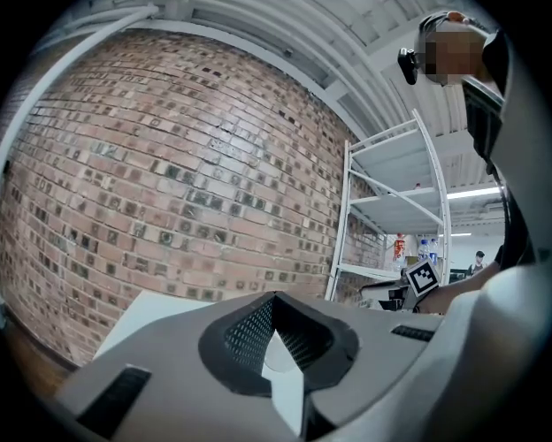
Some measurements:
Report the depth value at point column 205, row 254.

472mm

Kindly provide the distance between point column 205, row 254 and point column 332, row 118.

1417mm

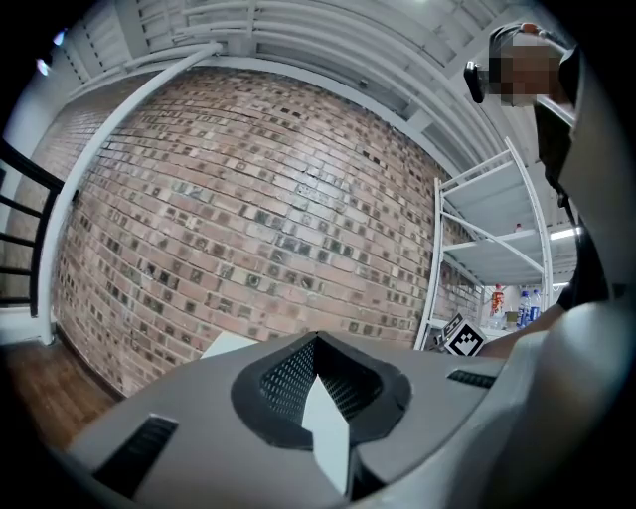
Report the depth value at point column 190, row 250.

469mm

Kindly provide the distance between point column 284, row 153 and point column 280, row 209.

299mm

